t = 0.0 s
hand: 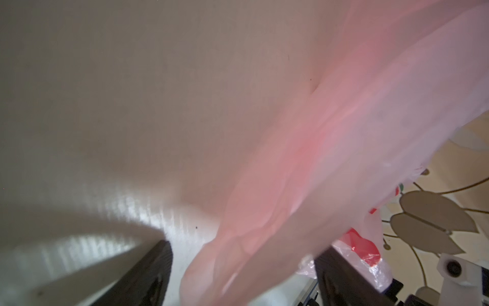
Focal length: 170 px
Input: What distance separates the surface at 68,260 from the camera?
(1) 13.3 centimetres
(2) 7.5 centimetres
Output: 2
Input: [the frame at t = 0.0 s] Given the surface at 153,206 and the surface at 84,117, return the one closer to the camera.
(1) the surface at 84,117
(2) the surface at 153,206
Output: 1
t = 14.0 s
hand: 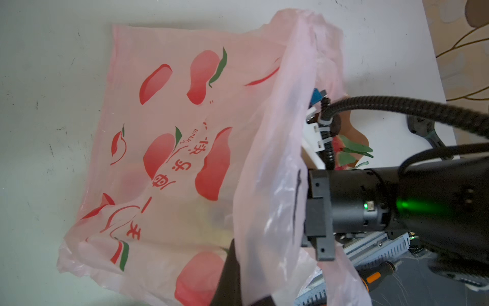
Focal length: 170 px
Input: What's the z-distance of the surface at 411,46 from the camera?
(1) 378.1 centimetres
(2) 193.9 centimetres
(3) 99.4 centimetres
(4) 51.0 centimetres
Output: 4
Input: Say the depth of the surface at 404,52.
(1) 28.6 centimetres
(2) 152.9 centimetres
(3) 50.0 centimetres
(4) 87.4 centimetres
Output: 3
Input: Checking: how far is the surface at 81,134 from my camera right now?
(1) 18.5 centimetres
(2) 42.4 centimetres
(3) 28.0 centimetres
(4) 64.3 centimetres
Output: 3
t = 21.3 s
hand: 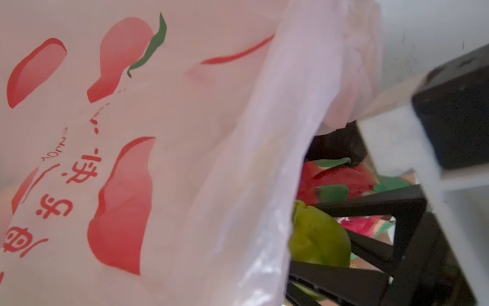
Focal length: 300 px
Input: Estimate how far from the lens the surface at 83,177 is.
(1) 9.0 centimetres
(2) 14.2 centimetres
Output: 2
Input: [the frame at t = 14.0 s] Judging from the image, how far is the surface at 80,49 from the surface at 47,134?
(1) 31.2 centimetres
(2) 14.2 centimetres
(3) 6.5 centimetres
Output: 2
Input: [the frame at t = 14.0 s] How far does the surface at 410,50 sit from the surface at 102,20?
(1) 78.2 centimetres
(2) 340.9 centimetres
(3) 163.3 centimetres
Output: 1
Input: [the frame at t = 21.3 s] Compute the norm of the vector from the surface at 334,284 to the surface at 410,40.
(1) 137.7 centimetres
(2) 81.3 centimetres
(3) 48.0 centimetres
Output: 3
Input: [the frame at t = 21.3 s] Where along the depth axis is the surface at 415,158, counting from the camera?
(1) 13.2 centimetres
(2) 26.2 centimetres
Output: 1
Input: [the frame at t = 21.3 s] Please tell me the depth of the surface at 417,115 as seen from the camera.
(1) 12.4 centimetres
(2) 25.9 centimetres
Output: 1
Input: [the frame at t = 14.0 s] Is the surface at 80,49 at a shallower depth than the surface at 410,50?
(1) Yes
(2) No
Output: 1
